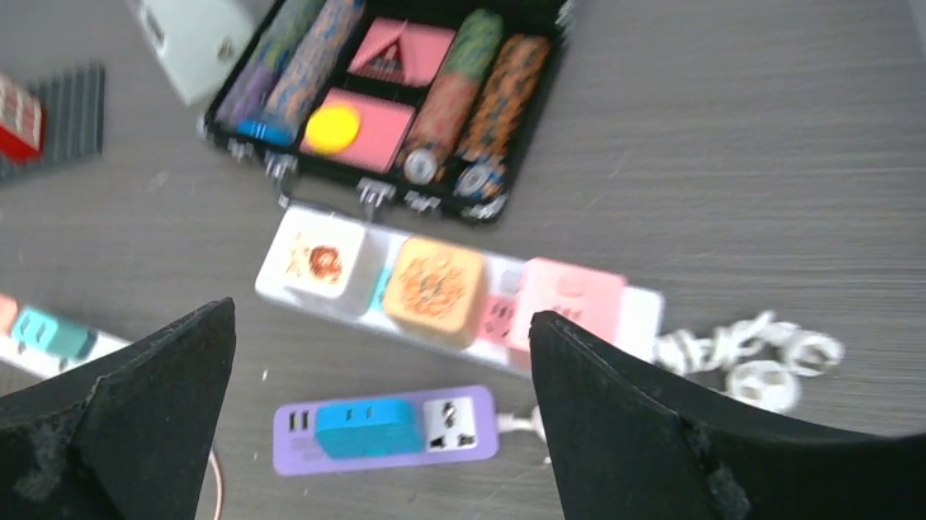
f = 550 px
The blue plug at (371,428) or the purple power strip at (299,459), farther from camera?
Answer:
the purple power strip
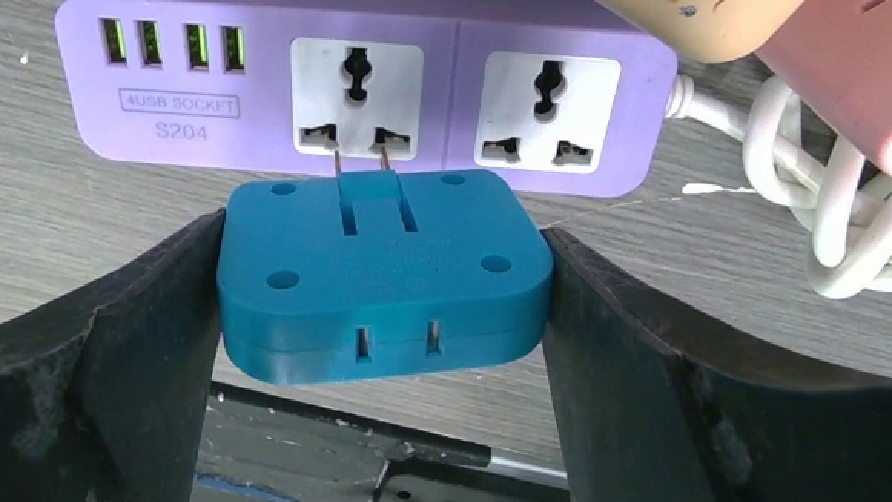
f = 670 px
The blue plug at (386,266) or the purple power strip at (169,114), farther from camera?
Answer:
the purple power strip
